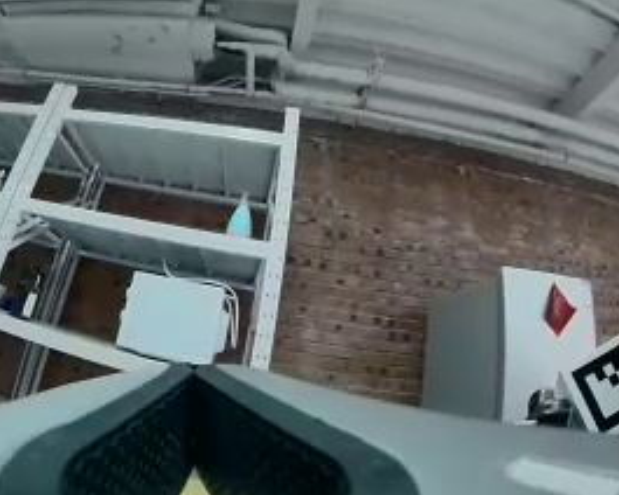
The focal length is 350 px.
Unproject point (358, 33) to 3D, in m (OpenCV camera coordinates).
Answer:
(0.351, -1.222, 1.911)

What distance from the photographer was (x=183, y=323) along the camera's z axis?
1.010m

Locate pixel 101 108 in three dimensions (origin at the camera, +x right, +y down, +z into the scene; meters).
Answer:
(-1.275, -0.879, 1.837)

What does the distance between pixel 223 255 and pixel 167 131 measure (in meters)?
0.517

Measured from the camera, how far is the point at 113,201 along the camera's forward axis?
164.2 centimetres

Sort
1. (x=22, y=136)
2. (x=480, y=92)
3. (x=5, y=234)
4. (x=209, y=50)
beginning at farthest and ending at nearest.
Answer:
(x=480, y=92) → (x=209, y=50) → (x=22, y=136) → (x=5, y=234)

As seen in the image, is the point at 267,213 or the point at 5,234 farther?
the point at 267,213

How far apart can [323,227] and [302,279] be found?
0.301 meters

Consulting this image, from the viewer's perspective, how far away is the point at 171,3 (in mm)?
1414

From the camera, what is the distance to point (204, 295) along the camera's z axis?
104.8cm

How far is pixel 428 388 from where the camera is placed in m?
1.662

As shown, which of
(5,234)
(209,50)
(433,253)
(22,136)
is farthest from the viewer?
(433,253)

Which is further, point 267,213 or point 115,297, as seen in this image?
point 267,213

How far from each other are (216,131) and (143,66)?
1013 millimetres

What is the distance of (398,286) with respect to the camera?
191.7cm

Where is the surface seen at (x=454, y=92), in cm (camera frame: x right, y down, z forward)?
(81.4, -79.3, 184.1)

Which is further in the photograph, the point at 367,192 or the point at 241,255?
the point at 367,192

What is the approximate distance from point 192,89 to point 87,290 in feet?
4.198

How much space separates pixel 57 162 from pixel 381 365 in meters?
1.978

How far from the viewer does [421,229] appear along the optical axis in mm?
2050

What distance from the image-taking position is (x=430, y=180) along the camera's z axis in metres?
2.170

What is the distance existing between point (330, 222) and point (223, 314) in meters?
0.980

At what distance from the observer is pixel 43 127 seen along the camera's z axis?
3.441ft
